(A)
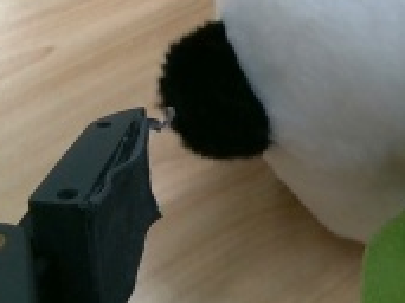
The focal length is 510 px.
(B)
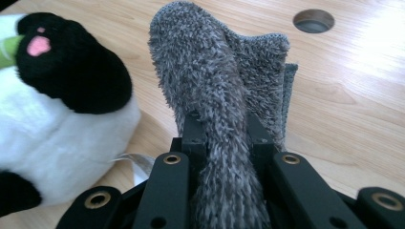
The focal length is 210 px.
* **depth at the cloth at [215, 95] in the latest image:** 8.6 centimetres
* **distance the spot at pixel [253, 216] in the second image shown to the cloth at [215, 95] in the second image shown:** 4.7 centimetres
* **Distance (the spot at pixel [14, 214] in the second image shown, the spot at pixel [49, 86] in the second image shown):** 17.1 centimetres
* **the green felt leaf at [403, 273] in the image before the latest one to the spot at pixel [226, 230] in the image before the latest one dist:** 6.7 centimetres
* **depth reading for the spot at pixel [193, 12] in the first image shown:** 22.6 centimetres
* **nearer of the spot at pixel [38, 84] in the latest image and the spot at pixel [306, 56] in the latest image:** the spot at pixel [38, 84] in the latest image
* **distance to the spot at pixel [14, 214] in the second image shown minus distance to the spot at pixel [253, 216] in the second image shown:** 14.2 centimetres
